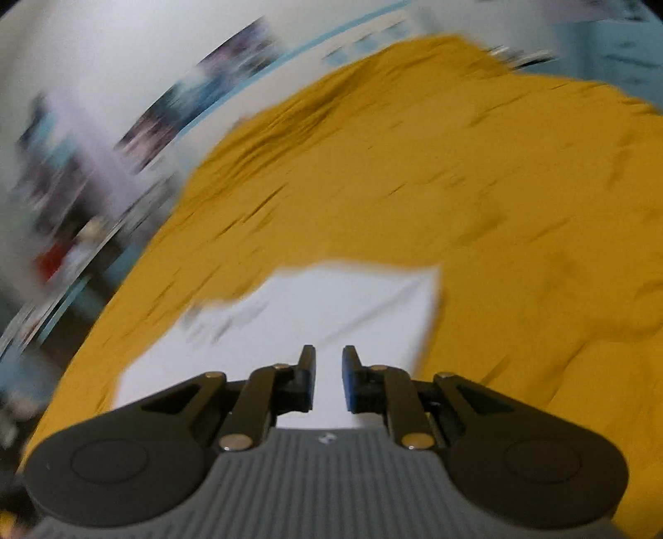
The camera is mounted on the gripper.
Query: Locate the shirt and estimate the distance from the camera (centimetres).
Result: (332, 307), 32.7 centimeters
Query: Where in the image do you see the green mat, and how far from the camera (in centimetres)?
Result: green mat not visible
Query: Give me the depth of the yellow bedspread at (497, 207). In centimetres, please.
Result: 29.8
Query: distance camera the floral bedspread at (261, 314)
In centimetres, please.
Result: no floral bedspread in view
